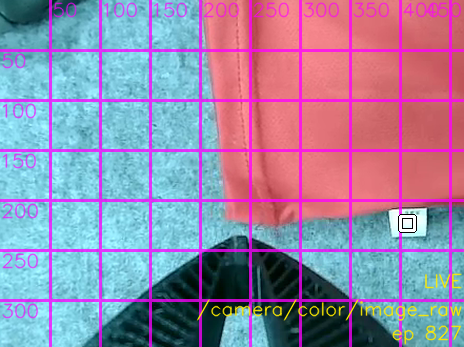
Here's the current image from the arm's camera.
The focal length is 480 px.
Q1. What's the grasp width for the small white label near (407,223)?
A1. 0.6 inches.

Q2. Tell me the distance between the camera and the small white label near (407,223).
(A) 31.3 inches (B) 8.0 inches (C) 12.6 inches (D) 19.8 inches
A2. B

